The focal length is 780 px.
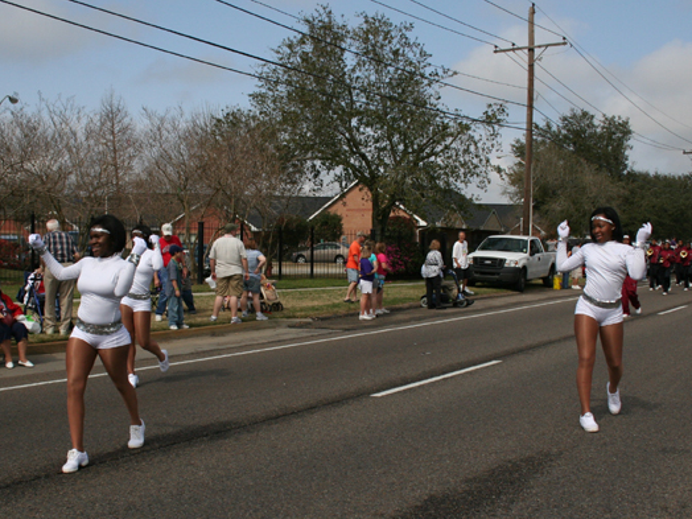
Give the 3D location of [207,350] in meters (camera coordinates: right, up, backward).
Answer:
(-2.15, -1.42, -12.14)

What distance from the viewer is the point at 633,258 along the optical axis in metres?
6.62

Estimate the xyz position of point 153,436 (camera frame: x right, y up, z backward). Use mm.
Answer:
(-1615, -1487, -6517)

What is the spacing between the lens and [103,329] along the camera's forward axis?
5.71 m

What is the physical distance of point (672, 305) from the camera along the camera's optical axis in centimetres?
2089

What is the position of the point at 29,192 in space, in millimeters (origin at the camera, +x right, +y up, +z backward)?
(-10604, 2260, -26035)

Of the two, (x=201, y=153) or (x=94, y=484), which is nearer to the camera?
(x=94, y=484)

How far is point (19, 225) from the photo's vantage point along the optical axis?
3093 centimetres

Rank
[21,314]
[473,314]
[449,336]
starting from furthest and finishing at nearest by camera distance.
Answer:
[473,314] → [449,336] → [21,314]

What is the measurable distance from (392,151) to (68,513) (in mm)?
27943

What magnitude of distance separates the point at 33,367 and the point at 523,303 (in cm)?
1517

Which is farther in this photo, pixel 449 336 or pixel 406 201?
pixel 406 201

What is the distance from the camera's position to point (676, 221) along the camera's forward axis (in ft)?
249

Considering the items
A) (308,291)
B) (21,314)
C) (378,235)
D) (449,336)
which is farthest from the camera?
(378,235)

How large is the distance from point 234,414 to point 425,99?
83.6 feet

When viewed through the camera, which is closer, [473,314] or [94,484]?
[94,484]

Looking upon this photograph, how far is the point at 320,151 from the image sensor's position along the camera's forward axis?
31.4 meters

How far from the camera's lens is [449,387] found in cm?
883

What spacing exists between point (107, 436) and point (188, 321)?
29.6ft

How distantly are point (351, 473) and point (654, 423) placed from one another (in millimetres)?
3143

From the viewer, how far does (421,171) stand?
31094 millimetres

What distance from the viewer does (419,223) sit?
4049 centimetres

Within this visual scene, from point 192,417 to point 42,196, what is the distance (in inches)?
830
